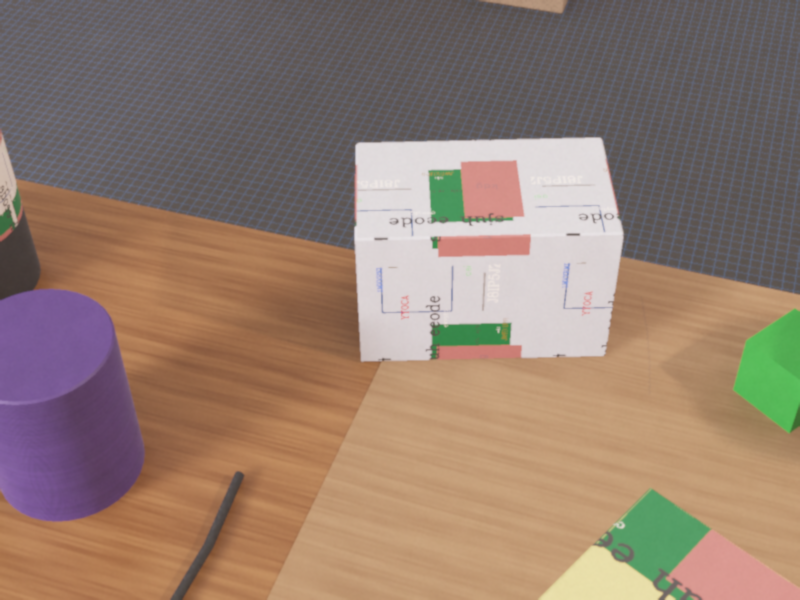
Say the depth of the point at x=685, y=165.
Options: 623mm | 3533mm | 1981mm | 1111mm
1981mm
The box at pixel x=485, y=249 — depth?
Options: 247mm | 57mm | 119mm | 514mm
514mm
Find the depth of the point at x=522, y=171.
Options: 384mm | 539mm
539mm
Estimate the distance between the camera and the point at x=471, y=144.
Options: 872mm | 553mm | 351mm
553mm
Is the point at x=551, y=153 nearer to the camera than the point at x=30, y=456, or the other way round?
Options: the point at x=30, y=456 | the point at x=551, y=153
the point at x=30, y=456
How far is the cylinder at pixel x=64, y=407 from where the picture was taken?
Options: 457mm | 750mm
457mm
